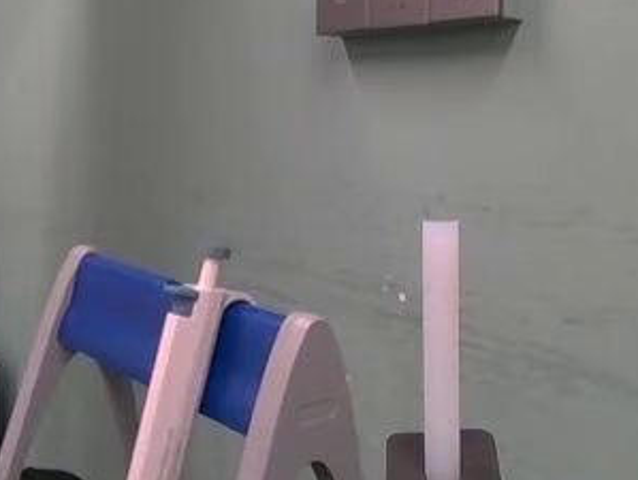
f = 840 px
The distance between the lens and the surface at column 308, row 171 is 1.03 m.
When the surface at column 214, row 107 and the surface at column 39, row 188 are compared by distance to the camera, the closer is the surface at column 214, row 107.
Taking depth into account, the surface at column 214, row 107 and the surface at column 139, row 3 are 0.27 m apart.
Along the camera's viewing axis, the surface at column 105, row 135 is 1.41 m out.
